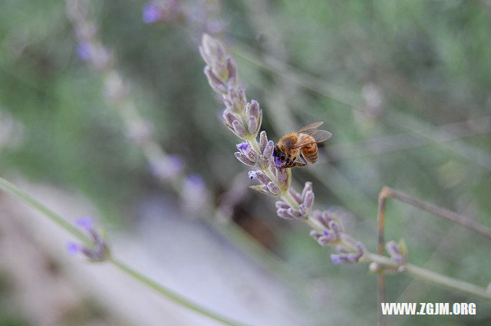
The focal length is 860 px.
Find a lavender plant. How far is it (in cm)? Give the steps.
Position in the image: (264, 159)
Endpoints: (199, 47), (341, 261)
Apparent size = sqrt((341 - 199)^2 + (261 - 47)^2) = 257 px
Physical size: about 5.2 cm
Depth = focal length * physical size / apparent size = 860 * 5.2 / 257 = 17.4 cm
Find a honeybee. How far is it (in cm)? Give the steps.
Position in the image: (300, 146)
Endpoints: (275, 163), (325, 130)
Apparent size = sqrt((325 - 275)^2 + (163 - 130)^2) = 60 px
Physical size: about 1.4 cm
Depth = focal length * physical size / apparent size = 860 * 1.4 / 60 = 20.1 cm
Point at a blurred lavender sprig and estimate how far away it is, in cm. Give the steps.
Position in the image: (94, 244)
Endpoints: (77, 219), (101, 261)
Apparent size = sqrt((101 - 77)^2 + (261 - 219)^2) = 48 px
Physical size: about 1.2 cm
Depth = focal length * physical size / apparent size = 860 * 1.2 / 48 = 21.5 cm
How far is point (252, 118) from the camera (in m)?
0.169
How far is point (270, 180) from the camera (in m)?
0.176
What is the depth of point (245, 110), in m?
0.170
